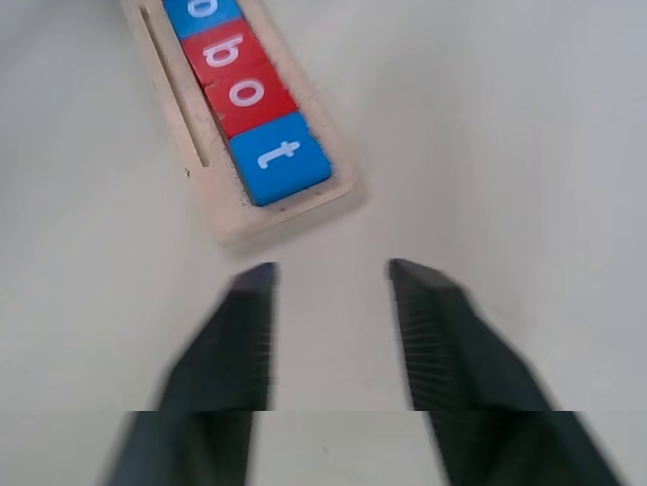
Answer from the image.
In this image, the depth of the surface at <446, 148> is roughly 18.8 cm.
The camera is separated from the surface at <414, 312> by 8.5 cm.
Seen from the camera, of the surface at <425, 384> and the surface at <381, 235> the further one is the surface at <381, 235>.
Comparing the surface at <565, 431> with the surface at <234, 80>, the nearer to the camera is the surface at <565, 431>.
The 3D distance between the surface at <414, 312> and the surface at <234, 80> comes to 13.7 cm.
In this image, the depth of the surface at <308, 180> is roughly 15.8 cm.
